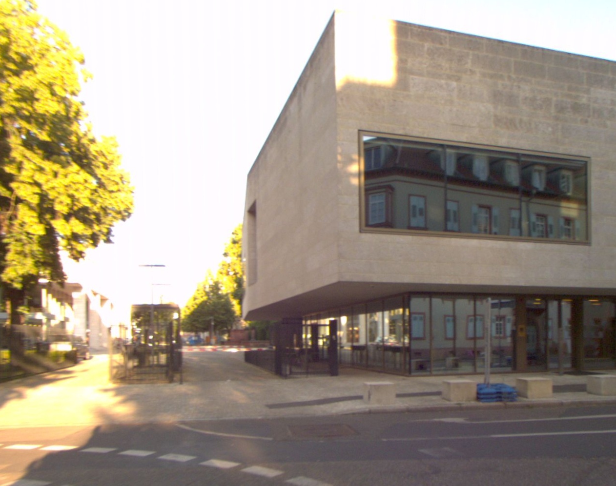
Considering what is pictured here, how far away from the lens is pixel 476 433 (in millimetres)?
7636

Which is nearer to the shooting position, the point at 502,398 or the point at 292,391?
the point at 502,398

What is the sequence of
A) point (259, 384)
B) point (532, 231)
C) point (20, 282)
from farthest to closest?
point (532, 231) > point (20, 282) > point (259, 384)

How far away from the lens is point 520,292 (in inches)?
562

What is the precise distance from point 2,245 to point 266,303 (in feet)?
37.4

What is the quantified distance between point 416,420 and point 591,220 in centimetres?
987

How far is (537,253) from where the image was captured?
553 inches

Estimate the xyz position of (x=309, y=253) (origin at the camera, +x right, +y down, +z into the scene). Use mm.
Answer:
(79, 328, 12649)

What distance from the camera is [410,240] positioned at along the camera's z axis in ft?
42.7

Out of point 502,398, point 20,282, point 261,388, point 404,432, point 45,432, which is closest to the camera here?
point 404,432

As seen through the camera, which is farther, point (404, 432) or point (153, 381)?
point (153, 381)

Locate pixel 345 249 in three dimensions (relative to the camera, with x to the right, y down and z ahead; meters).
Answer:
(1.05, 0.22, 12.43)

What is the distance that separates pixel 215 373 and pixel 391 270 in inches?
407

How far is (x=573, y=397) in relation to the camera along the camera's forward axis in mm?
11105

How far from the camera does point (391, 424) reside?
874cm

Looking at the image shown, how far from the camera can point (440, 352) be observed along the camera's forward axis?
103 feet

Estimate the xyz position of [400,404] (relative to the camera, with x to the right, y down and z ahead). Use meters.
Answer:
(2.33, 3.99, 10.47)

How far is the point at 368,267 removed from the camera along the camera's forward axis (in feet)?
40.9

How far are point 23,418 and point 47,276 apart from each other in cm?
1282

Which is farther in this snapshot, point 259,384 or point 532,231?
point 532,231

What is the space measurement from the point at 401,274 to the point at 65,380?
13.8m

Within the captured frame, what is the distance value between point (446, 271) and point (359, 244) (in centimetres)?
283

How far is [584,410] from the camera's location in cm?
974
